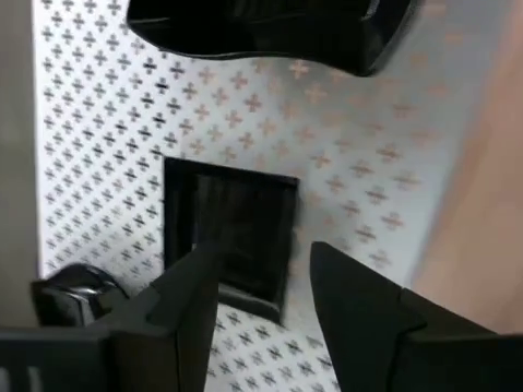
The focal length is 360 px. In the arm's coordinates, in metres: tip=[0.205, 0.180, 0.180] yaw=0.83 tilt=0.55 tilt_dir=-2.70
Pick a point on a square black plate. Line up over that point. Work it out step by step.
Square black plate: at (230, 235)
Where the gripper would land: (313, 232)
Gap right in the picture ≈ -0.037 m
Gap up in the picture ≈ -0.005 m
Picture right, in the arm's axes = (cos(yaw), sin(yaw)) = (cos(0.83), sin(0.83)) = (0.675, 0.738)
Picture up, in the arm's axes = (-sin(yaw), cos(yaw)) = (-0.738, 0.675)
Move = gap right × picture right + gap up × picture up = -0.037 × (0.675, 0.738) + (-0.005) × (-0.738, 0.675) = (-0.021, -0.031) m
Goal = tip + move = (0.205, 0.180) + (-0.021, -0.031) = (0.184, 0.149) m
Length of the move = √((-0.021)² + (-0.031)²) = 0.037 m
Lined up before the move (within 0.02 m)? 0.037 ≥ 0.02, so no
